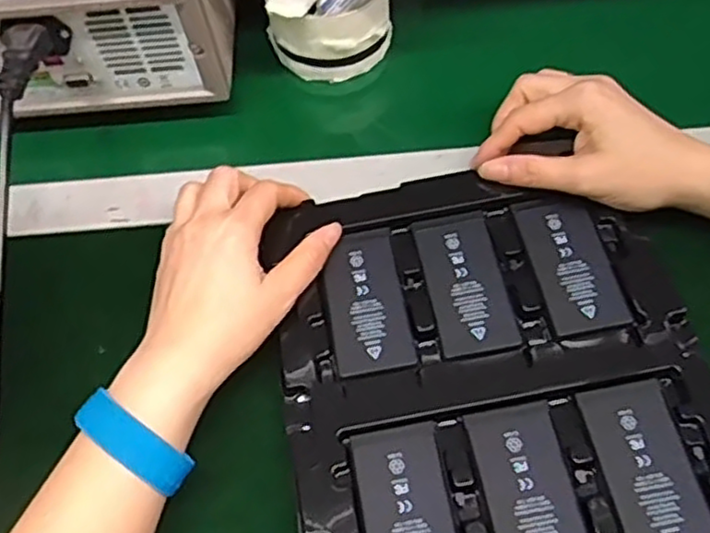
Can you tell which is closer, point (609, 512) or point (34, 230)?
point (609, 512)

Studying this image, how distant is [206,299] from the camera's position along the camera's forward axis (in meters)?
0.36

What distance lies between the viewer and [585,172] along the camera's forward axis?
40.0 cm

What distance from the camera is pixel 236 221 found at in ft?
1.25

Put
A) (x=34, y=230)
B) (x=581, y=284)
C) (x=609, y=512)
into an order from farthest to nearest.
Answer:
(x=34, y=230)
(x=581, y=284)
(x=609, y=512)

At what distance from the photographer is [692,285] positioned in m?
0.40

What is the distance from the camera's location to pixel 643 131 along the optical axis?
39.8cm

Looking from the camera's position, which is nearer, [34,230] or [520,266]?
[520,266]

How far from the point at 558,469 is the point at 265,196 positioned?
0.693 ft

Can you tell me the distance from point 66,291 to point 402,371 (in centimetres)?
20.5

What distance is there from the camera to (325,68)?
48.9cm

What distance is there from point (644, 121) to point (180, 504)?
0.33m

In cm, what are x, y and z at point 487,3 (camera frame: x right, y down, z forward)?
(16.3, -32.5, 88.0)

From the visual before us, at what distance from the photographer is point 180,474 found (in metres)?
0.33

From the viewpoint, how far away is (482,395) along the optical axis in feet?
1.22

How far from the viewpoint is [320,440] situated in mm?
363

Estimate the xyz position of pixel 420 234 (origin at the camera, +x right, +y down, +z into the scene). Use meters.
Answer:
(0.038, -0.019, 0.418)

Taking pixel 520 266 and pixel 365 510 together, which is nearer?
pixel 365 510

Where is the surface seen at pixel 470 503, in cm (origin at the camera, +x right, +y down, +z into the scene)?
(5.6, 11.5, 34.4)

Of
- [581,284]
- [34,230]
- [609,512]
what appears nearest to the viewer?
[609,512]

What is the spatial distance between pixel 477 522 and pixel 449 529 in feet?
0.04

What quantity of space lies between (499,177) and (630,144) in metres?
0.07

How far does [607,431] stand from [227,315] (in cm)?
19.9
